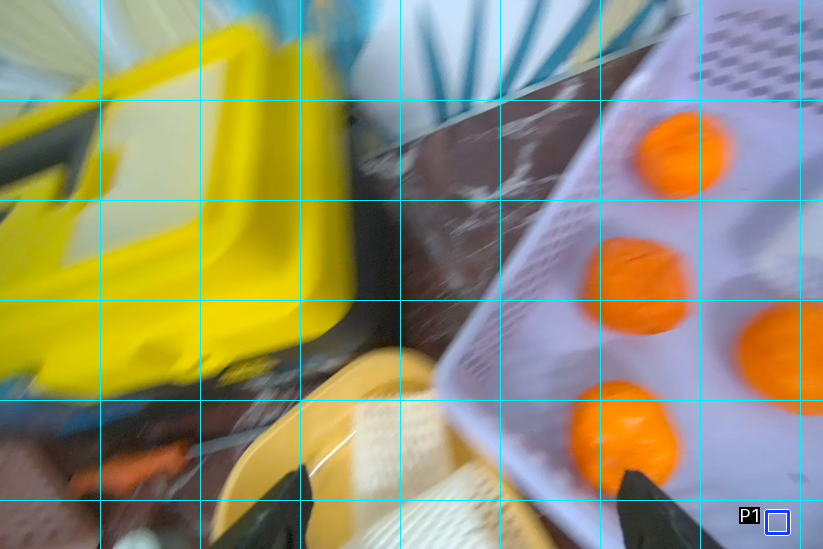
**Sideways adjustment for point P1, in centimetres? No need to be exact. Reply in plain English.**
18 cm right.

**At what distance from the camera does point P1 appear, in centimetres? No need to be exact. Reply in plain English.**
Around 20 cm.

